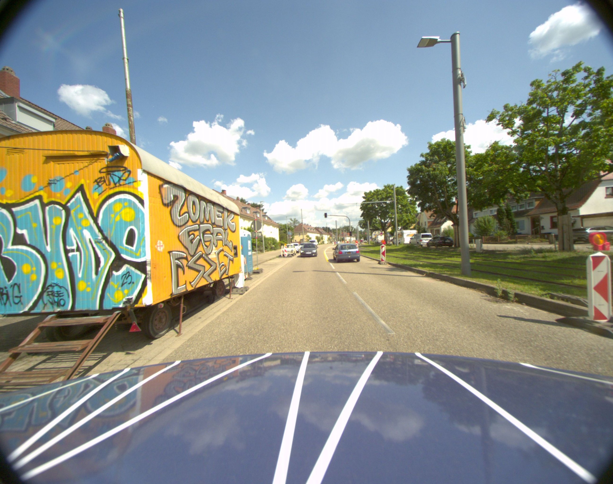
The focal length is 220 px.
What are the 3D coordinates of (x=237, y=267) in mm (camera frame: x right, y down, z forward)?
(-2141, 703, 6535)

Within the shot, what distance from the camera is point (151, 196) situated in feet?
10.1

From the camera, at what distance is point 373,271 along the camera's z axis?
1171 cm

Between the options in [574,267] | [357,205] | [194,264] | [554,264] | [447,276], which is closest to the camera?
[194,264]

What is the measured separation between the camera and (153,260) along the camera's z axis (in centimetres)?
307

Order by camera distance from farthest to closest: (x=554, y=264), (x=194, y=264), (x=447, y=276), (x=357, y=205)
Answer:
(x=357, y=205) > (x=554, y=264) > (x=447, y=276) > (x=194, y=264)

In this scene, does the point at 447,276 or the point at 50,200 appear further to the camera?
the point at 447,276

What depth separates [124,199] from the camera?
279 centimetres

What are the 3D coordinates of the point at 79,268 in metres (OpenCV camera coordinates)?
(-2.97, 0.31, 2.80)

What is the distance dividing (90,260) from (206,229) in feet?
6.72

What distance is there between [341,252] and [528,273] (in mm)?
8784

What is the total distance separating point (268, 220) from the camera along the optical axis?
5025 cm

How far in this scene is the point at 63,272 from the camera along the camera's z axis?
2790 millimetres

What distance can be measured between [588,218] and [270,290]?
112 ft

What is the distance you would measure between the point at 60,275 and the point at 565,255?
20473mm

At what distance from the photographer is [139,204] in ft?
9.44

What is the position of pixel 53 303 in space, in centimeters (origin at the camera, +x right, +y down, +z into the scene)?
(-327, 76, 277)

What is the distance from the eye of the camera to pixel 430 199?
23.6 meters

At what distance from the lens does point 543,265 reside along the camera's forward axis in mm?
10535

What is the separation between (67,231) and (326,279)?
8.39m

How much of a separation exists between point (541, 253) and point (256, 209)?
4645cm

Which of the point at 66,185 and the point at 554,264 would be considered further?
the point at 554,264

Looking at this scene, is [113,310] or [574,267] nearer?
[113,310]
